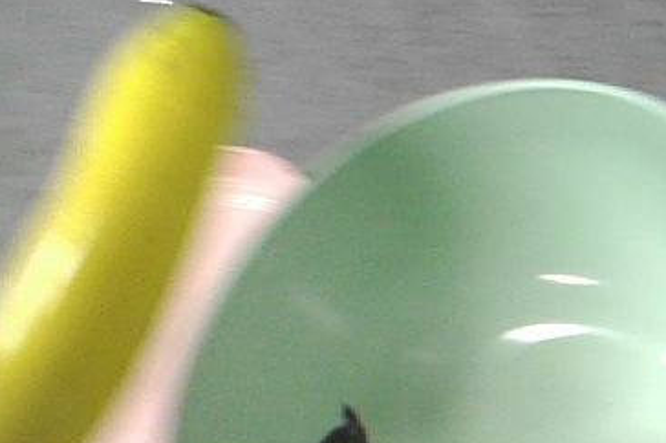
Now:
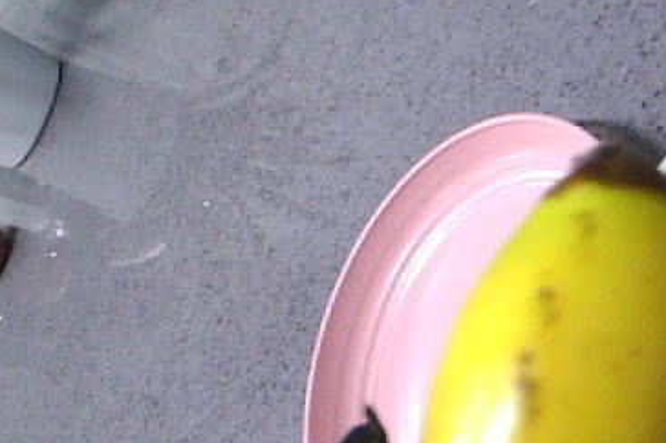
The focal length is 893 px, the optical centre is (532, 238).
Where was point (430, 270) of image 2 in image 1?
hidden
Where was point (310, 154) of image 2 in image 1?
[24, 159]
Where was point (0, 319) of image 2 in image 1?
out of view
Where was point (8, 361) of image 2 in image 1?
out of view
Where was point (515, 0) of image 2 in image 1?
[254, 73]
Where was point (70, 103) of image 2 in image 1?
out of view
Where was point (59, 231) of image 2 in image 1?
out of view
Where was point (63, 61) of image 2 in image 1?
out of view
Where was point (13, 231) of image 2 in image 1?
out of view
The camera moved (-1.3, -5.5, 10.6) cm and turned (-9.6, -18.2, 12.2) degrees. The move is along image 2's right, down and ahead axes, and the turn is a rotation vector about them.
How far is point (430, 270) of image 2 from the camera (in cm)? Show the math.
Match in image 1: hidden, so can't triangulate
Depth ≈ 40.4 cm
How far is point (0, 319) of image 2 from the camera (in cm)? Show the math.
Match in image 1: out of view, so can't triangulate
Depth ≈ 90.6 cm
